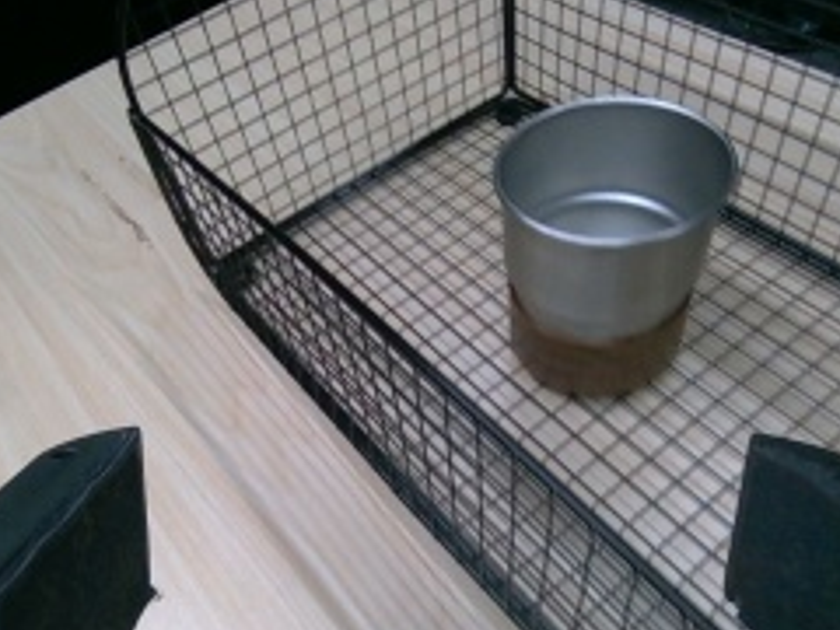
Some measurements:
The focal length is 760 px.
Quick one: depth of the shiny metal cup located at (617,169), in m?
about 0.292 m

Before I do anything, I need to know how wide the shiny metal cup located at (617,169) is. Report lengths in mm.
about 64 mm

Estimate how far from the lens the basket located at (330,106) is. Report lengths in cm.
about 45.7 cm

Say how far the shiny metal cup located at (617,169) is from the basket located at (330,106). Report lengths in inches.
about 8.8 in

